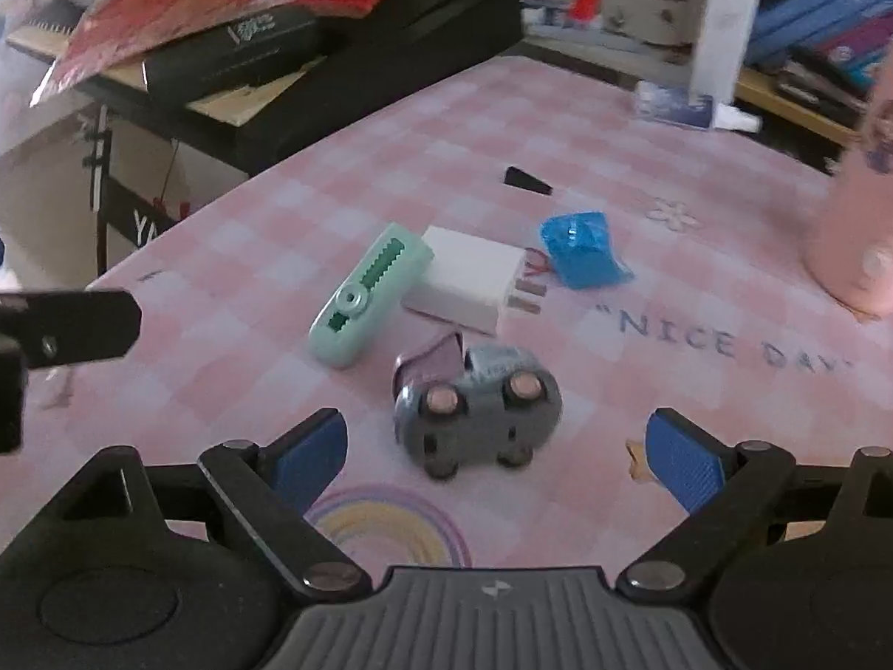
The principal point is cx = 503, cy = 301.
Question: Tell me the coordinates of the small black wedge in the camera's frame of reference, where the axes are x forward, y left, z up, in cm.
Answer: (36.3, -2.2, 6.9)

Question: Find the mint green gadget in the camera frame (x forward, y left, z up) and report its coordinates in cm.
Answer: (23.8, 5.4, -0.6)

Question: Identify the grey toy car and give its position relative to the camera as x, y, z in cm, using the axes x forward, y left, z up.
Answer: (18.7, 0.4, -4.5)

